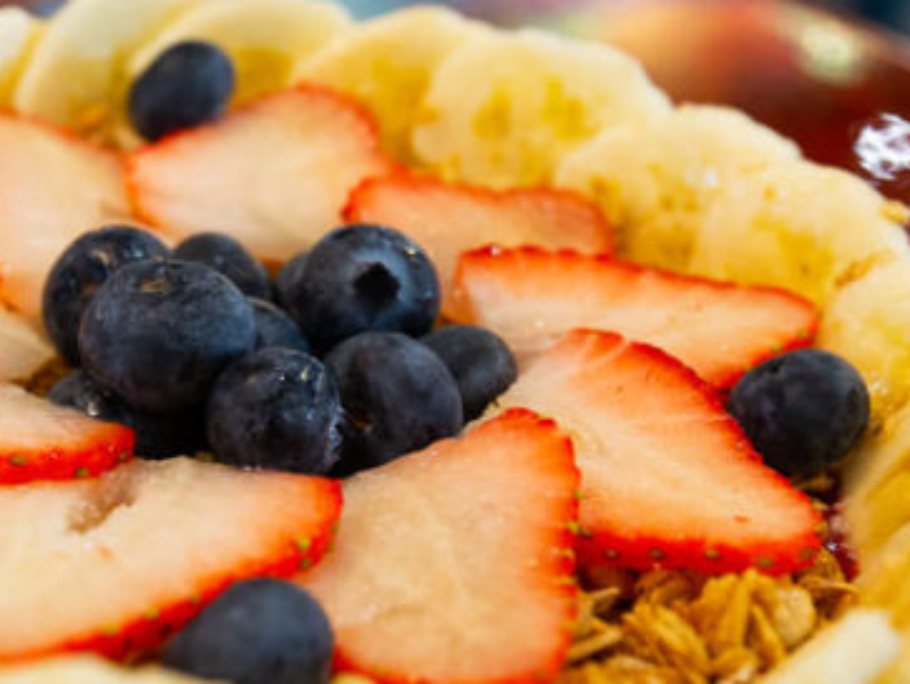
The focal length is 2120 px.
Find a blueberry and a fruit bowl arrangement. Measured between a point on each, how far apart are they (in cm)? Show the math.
Blueberry: at (164, 333), depth ≈ 22.1 cm
Fruit bowl arrangement: at (247, 519), depth ≈ 20.9 cm
Gap across the image ≈ 2.0 cm
Depth gap = 22.1 − 20.9 = 1.2 cm
Straight-line distance = √(gap across the image² + depth gap²) = √(2.0² + 1.2²) = 2.3 cm
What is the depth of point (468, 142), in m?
0.29
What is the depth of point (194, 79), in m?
0.28
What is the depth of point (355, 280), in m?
0.24
